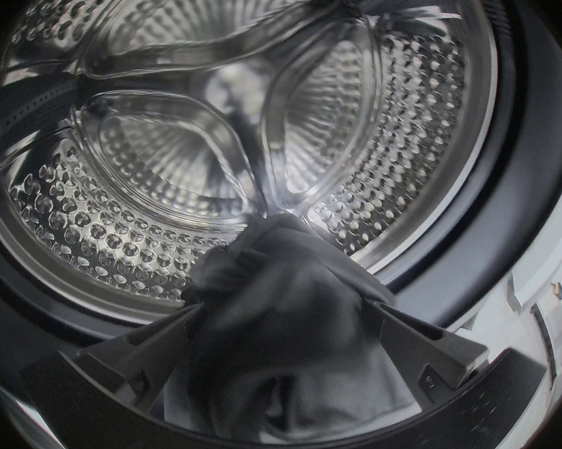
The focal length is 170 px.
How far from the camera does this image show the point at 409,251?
116mm

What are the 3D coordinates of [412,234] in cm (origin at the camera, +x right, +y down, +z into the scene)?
(11.1, 0.9, 11.6)

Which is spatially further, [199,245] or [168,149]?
[199,245]

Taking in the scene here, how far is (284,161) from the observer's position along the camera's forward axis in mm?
277

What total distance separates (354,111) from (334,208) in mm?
198

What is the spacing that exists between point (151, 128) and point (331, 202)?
34.3 cm

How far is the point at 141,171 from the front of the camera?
0.717 ft

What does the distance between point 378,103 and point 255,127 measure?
0.764ft

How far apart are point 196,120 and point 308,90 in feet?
0.574

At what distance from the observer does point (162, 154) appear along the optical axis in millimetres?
220

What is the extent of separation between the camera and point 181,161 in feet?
0.782

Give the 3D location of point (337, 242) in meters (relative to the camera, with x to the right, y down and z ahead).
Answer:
(0.097, 0.032, 0.273)

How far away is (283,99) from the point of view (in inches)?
8.00

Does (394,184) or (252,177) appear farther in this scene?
(252,177)

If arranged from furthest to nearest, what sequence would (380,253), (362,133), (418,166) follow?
(362,133) > (418,166) > (380,253)

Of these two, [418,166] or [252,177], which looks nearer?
[418,166]

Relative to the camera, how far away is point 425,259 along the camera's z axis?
10.4 cm

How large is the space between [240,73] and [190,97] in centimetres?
7.5

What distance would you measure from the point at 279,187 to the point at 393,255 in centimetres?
23.6

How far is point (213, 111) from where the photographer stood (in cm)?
19.1

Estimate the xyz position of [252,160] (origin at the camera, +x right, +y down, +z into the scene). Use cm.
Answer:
(-4.8, -10.5, 25.6)

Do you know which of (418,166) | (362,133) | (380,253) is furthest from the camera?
(362,133)

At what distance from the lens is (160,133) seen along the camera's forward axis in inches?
7.70
